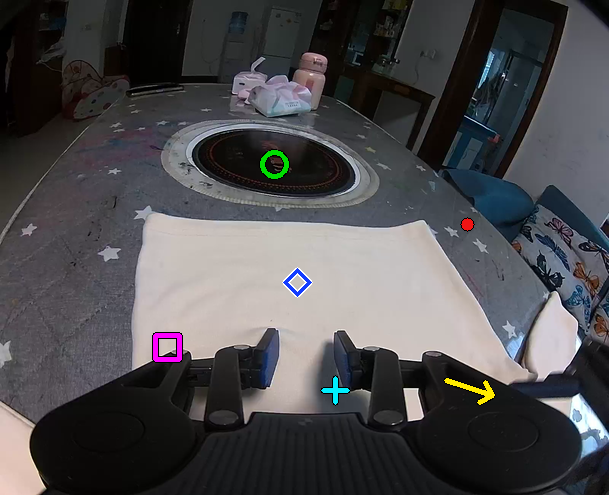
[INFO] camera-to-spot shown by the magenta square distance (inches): 5.8
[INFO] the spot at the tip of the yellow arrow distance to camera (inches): 2.4
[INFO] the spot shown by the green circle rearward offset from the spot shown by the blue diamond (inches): 6.3
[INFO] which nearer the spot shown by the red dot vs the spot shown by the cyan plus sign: spot shown by the cyan plus sign
